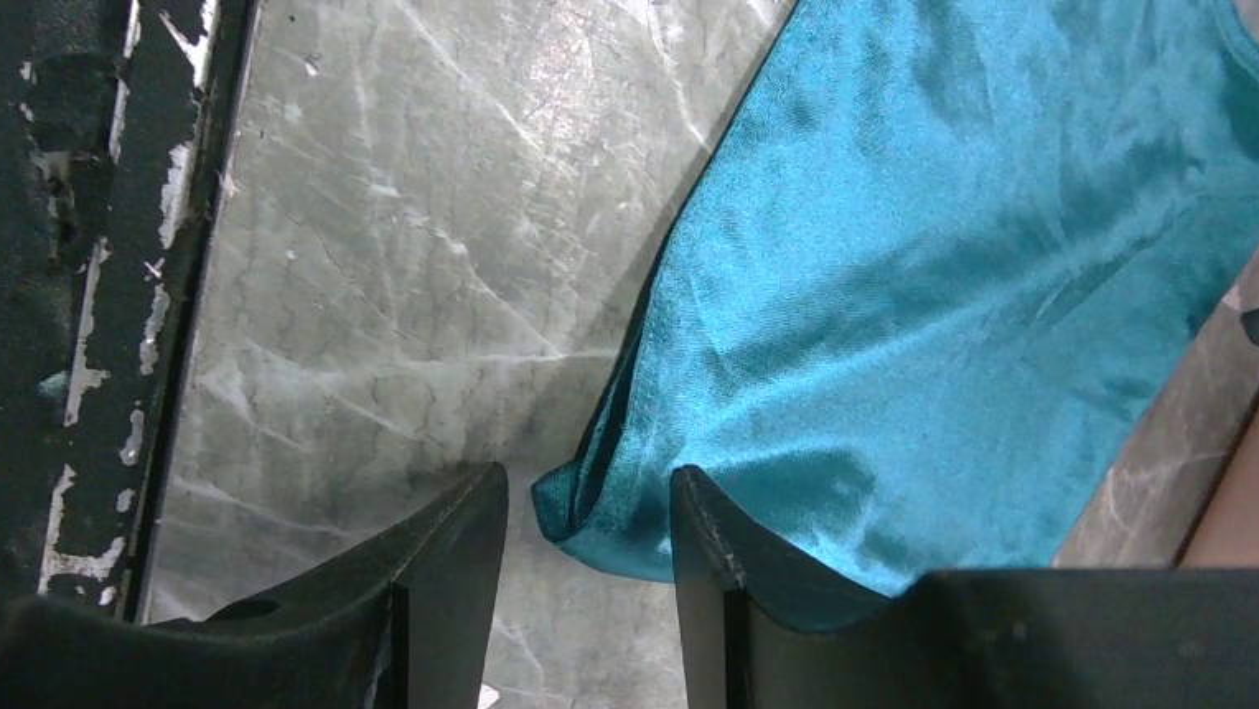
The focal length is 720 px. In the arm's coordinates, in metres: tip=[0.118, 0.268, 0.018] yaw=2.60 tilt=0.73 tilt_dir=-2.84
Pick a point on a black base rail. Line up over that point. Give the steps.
Black base rail: pixel (53, 297)
Going straight down, the gripper lands at: (557, 457)
Error right in the picture ≈ -0.082 m
Error up in the picture ≈ 0.047 m
Picture right, in the arm's axes = (cos(yaw), sin(yaw)) = (cos(2.60), sin(2.60)) = (-0.857, 0.516)
Picture up, in the arm's axes = (-sin(yaw), cos(yaw)) = (-0.516, -0.857)
Move = error right × picture right + error up × picture up = -0.082 × (-0.857, 0.516) + 0.047 × (-0.516, -0.857) = (0.046, -0.083) m
New position = tip + move = (0.118, 0.268) + (0.046, -0.083) = (0.164, 0.185) m
Distance to move = √(0.046² + (-0.083)²) = 0.095 m
Lined up before the move (within 0.02 m)? 0.095 ≥ 0.02, so no
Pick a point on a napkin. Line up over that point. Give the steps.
Napkin: pixel (925, 281)
Going straight down, the gripper lands at: (557, 457)
Error right in the picture ≈ 0.114 m
Error up in the picture ≈ 0.029 m
Picture right, in the arm's axes = (cos(yaw), sin(yaw)) = (cos(2.60), sin(2.60)) = (-0.857, 0.516)
Picture up, in the arm's axes = (-sin(yaw), cos(yaw)) = (-0.516, -0.857)
Move = error right × picture right + error up × picture up = 0.114 × (-0.857, 0.516) + 0.029 × (-0.516, -0.857) = (-0.113, 0.034) m
New position = tip + move = (0.118, 0.268) + (-0.113, 0.034) = (0.005, 0.302) m
Distance to move = √((-0.113)² + 0.034²) = 0.118 m
Lined up before the move (within 0.02 m)? 0.118 ≥ 0.02, so no
